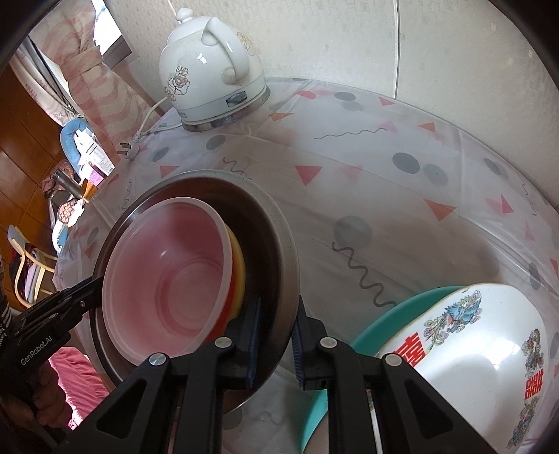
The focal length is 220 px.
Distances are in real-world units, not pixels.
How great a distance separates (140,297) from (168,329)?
35 millimetres

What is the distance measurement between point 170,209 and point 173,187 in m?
0.023

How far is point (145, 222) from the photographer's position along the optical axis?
0.149m

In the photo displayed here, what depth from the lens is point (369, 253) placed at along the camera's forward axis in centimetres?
15.2

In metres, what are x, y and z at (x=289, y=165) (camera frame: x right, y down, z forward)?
(0.014, -0.079, 0.205)

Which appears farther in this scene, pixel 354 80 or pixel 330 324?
pixel 354 80

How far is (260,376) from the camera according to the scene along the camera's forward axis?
0.281 feet

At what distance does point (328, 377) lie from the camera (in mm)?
64

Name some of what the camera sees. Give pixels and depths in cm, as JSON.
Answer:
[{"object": "pink bowl", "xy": [167, 279], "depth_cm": 16.6}, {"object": "teal bowl", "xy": [394, 310], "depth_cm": 12.1}]

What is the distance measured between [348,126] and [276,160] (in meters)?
0.099

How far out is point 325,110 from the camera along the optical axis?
0.772ft

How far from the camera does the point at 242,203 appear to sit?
13.9cm

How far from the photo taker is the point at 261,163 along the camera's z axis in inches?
8.44

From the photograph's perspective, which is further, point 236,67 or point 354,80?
point 354,80

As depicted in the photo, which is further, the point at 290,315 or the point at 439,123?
the point at 439,123

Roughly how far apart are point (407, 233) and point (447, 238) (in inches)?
1.62

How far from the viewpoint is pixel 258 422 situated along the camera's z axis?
0.116 meters

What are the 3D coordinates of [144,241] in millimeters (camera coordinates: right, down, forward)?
(-106, -3, 153)
